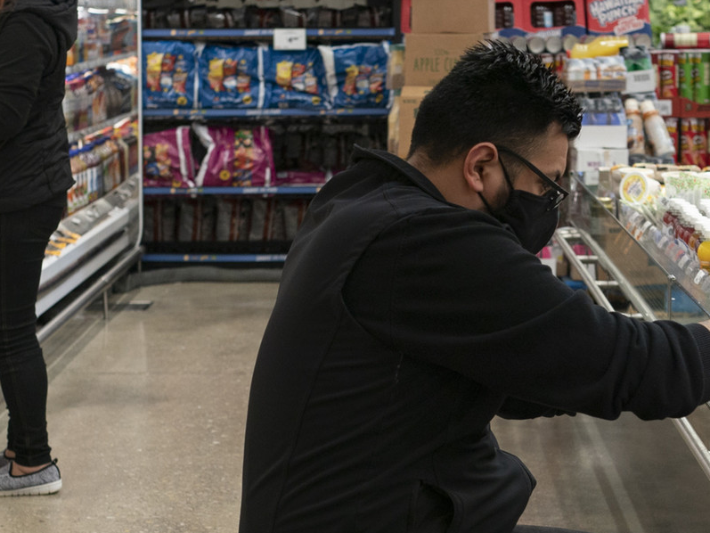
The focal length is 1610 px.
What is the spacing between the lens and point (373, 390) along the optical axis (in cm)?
236

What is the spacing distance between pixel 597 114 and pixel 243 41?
3577 mm

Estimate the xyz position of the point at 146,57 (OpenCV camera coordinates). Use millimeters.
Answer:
(-1204, -1202, 9384)

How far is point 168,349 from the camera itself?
7361 mm

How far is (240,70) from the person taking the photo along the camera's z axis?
940 cm

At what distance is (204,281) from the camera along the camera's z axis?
944 centimetres

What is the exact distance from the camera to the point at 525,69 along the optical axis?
242 cm

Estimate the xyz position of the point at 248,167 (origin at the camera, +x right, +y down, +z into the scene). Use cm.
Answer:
(-63, -58, 947)

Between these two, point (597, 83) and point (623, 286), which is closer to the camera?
point (623, 286)

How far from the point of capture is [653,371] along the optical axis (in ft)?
7.65

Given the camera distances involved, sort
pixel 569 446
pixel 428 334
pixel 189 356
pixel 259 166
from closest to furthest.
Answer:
pixel 428 334
pixel 569 446
pixel 189 356
pixel 259 166

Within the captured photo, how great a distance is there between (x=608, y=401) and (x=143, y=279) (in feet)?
24.0

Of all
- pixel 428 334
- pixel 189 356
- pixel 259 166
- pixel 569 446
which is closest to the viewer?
pixel 428 334

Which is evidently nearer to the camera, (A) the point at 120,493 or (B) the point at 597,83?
(A) the point at 120,493

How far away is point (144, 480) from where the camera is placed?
5176 millimetres

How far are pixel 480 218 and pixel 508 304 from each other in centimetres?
14

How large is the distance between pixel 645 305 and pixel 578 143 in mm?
2225

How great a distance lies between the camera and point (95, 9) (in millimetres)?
8382

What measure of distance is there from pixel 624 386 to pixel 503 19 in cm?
513

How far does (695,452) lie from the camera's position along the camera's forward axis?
3.48m

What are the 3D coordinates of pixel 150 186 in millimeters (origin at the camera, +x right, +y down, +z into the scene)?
(-1202, -466, 9516)

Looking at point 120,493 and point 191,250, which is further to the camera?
point 191,250

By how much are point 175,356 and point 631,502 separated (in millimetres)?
2839
